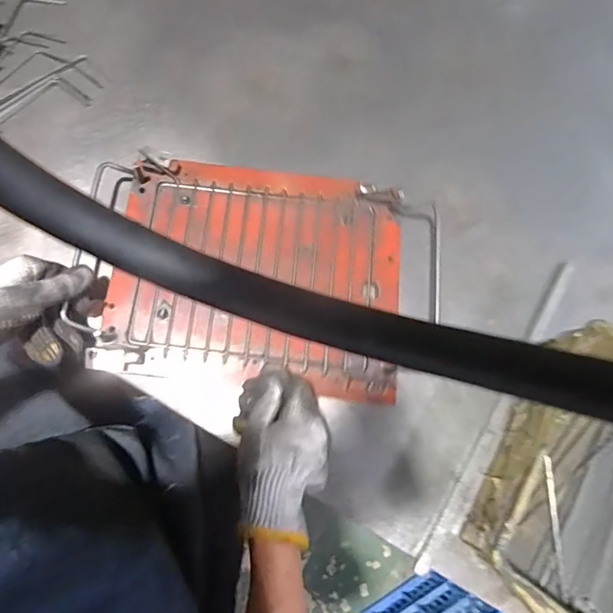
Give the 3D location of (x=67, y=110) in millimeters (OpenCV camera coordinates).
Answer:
(-288, -235, 503)

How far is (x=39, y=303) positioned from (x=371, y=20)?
0.53 meters

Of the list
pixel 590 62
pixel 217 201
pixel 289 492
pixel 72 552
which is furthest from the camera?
pixel 590 62

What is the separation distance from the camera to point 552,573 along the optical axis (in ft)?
1.48

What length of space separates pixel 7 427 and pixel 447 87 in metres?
0.67

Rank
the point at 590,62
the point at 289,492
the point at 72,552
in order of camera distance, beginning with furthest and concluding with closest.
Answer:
1. the point at 590,62
2. the point at 289,492
3. the point at 72,552

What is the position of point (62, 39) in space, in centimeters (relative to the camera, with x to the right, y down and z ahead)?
(-31.3, -34.2, 53.2)

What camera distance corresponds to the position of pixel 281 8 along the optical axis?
56.8cm

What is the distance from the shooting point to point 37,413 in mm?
527

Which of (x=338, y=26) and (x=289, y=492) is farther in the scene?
(x=338, y=26)

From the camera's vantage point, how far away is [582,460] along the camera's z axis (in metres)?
0.48

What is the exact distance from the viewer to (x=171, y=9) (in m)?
0.56

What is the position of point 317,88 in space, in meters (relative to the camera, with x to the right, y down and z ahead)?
(0.010, -0.272, 0.556)

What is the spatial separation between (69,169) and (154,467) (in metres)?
0.37

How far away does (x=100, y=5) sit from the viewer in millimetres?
539

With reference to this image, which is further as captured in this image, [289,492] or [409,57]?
[409,57]

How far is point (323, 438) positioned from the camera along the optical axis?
1.318 ft

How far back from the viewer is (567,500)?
1.536ft

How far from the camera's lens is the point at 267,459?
0.38 metres

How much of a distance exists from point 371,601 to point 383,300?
0.86m

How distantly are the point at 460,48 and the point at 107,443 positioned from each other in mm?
659

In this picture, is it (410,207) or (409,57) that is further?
(409,57)

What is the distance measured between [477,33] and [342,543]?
3.333 ft
